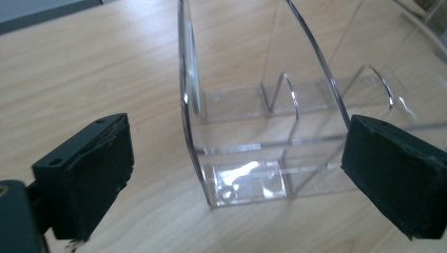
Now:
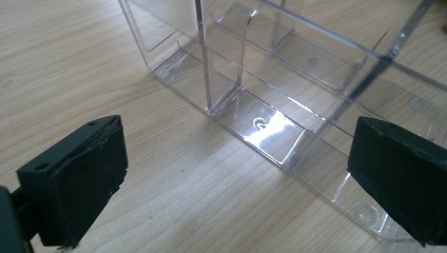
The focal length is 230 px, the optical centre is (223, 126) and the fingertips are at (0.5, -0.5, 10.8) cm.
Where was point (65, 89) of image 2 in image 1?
[143, 91]
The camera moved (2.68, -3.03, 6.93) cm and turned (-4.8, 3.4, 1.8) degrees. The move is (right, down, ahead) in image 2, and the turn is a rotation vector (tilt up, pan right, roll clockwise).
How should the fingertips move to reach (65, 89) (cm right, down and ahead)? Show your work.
In image 1: (143, 91)
Lens distortion: small
Without the rotation = (143, 91) rotated by (4.8, -3.4, -1.8) degrees = (124, 73)
Shift in x = 124 - 65 = 59 px
Pixels from centre = 124 - 223 = -99 px
Depth = (focal length × move right - pixels from centre × move ahead) / shift = (230 × 2.68 - (-99) × 6.93) / 59 = (616.4 - (-686.07)) / 59 = 1302.47 / 59 = 22.1 cm
Right of the camera ≈ -15.4 cm
Down from the camera ≈ -3.6 cm
From the fingertips = (right, down, depth) - fingertips = (-15.4, -3.6, 22.1) - (0.5, -0.5, 10.8) = (-15.9, -3.1, 11.3) cm
Would closing now pinch that exact spot? no
